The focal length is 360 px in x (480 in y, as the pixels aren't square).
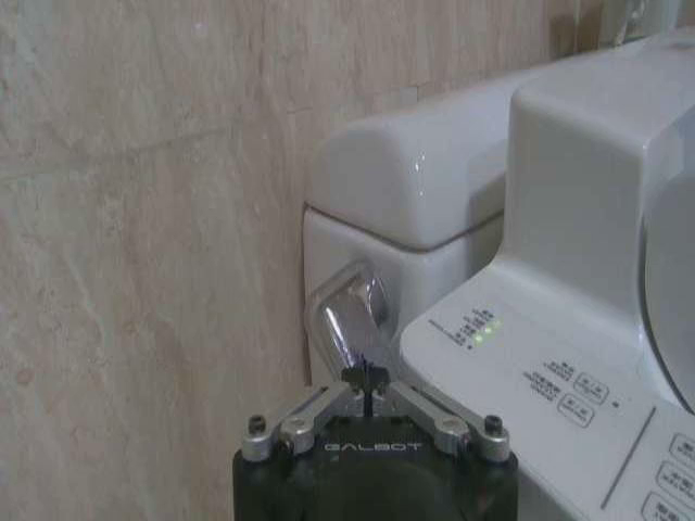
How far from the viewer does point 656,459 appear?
0.495ft

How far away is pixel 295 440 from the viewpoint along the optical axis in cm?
12.7
